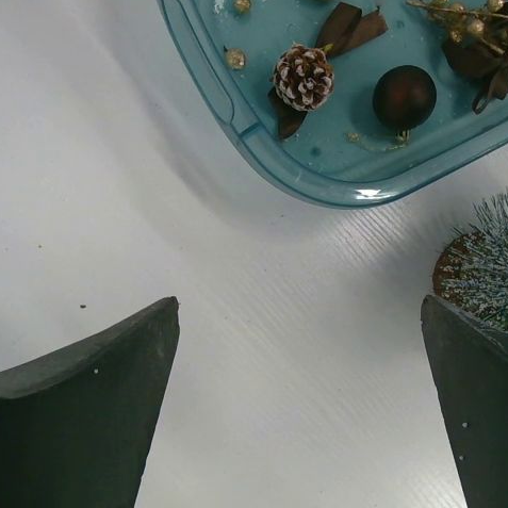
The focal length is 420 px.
Turn the photo upside down with a half-turn. Is the glittered gold ball at (476,26) then to the left or right of the small gold glitter ball at (232,54)? -> Left.
From the camera's view, which side of the glittered gold ball at (476,26) should I push, left or right, to slide it away from the small gold glitter ball at (232,54)? -> Left.
